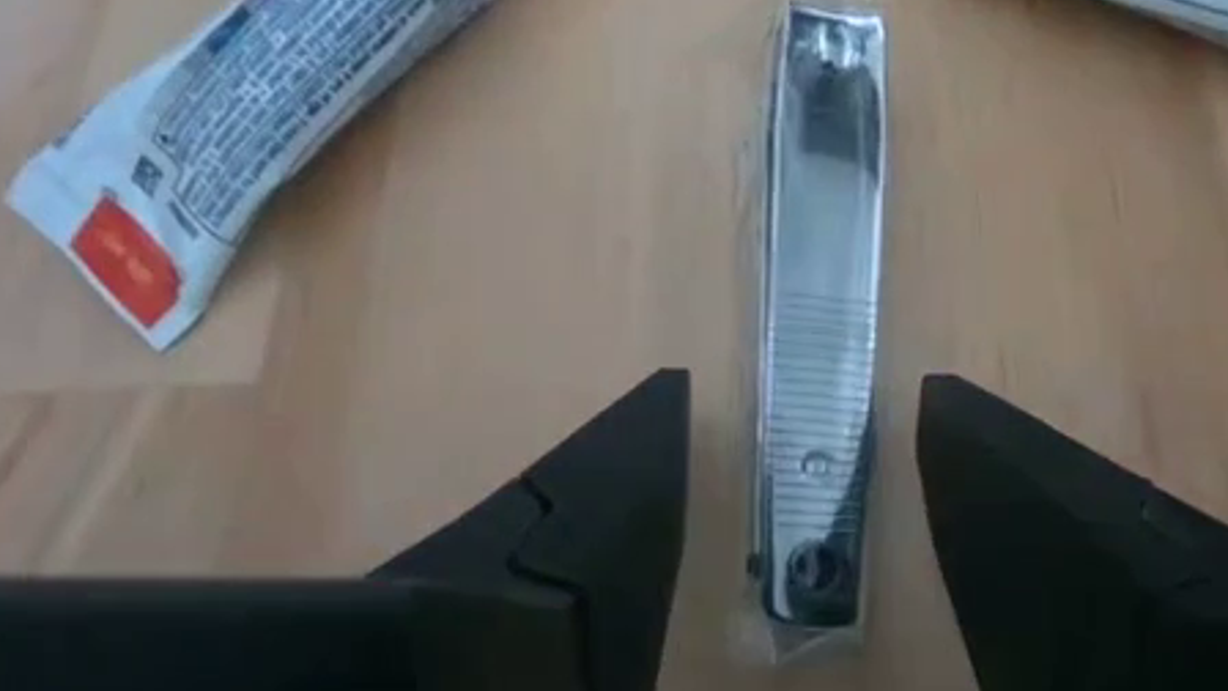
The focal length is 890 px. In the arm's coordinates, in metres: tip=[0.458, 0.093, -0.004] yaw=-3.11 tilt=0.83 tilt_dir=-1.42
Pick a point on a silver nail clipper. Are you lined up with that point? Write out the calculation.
Silver nail clipper: pixel (818, 275)
Where the gripper would land if lowered vertically: (823, 403)
Gap right in the image ≈ 0.001 m
Gap up in the image ≈ 0.016 m
Image right, in the arm's axes = (cos(yaw), sin(yaw)) = (cos(-3.11), sin(-3.11)) = (-1.000, -0.032)
Image up, in the arm's axes = (-sin(yaw), cos(yaw)) = (0.032, -1.000)
Move = gap right · image right + gap up · image up = 0.001 · (-1.000, -0.032) + 0.016 · (0.032, -1.000) = (0.000, -0.016) m
Target = tip + move = (0.458, 0.093) + (0.000, -0.016) = (0.458, 0.077) m
Distance to move = √(0.000² + (-0.016)²) = 0.016 m
Lined up (within 0.02 m)? 0.016 < 0.02, so yes
